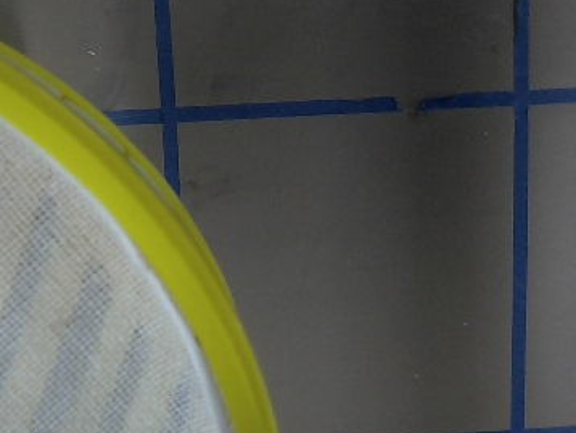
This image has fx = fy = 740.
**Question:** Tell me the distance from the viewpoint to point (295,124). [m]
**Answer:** 0.500 metres

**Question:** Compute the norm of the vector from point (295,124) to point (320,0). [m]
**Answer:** 0.082 metres

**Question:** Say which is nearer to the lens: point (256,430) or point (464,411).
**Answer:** point (256,430)

